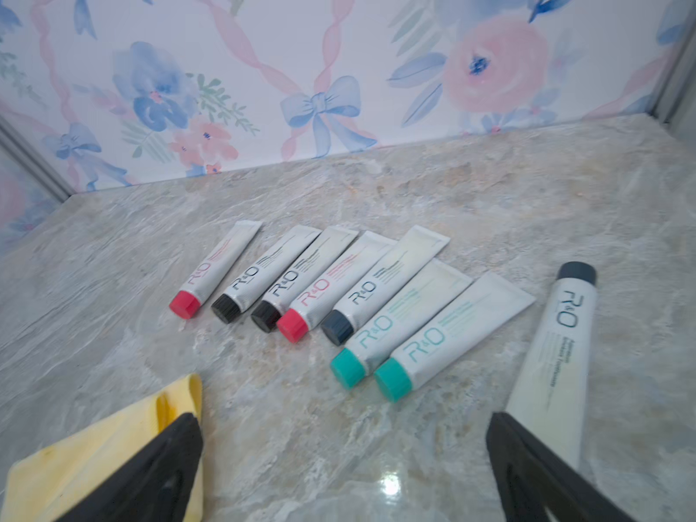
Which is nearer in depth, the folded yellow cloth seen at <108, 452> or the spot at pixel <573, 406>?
spot at pixel <573, 406>

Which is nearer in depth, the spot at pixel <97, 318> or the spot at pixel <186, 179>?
spot at pixel <97, 318>

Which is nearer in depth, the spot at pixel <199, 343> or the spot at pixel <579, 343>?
spot at pixel <579, 343>

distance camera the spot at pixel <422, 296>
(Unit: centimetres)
28.1

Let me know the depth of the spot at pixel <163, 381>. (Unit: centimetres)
30.6

